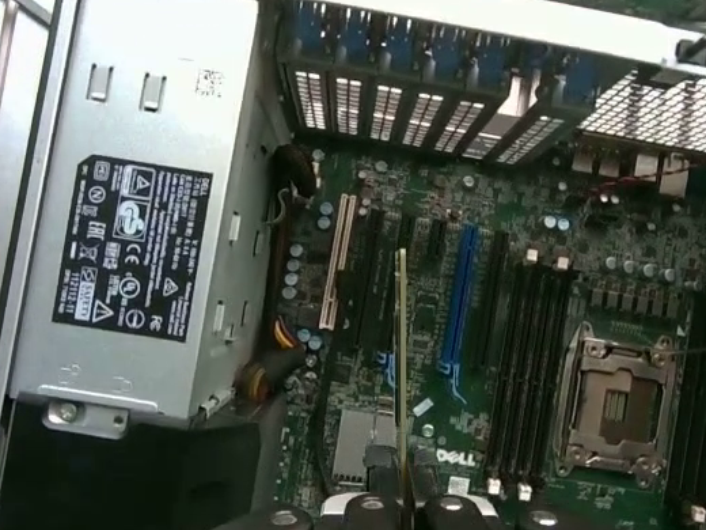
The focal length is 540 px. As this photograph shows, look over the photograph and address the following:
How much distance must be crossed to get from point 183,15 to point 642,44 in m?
0.178

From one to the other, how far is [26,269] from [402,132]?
21.1cm

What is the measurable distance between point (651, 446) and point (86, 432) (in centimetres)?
33.4

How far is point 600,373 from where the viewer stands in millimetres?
344

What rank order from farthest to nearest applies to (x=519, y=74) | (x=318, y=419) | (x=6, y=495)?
(x=318, y=419) → (x=519, y=74) → (x=6, y=495)

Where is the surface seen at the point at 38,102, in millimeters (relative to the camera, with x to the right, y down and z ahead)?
(-117, -60, 205)

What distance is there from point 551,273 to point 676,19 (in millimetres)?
182

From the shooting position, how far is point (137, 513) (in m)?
0.195

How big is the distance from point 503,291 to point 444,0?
7.77 inches

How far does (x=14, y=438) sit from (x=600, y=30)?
271 mm

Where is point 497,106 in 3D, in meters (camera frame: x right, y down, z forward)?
(0.071, -0.077, 0.263)

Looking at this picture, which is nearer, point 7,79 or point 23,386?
point 23,386

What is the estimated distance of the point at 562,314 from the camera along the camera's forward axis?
1.136 ft

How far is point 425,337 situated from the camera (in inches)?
13.74

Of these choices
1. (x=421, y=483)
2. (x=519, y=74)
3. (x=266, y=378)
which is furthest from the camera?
(x=266, y=378)

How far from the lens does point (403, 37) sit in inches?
9.36

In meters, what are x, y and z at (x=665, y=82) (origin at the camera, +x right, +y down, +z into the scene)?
(0.133, -0.078, 0.225)

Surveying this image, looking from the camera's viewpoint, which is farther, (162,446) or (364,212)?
(364,212)

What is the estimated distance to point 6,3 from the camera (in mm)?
376

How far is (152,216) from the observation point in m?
0.205

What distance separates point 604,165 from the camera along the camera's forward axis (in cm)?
34.3

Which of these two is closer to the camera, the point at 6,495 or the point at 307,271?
the point at 6,495

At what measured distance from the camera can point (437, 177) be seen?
356mm
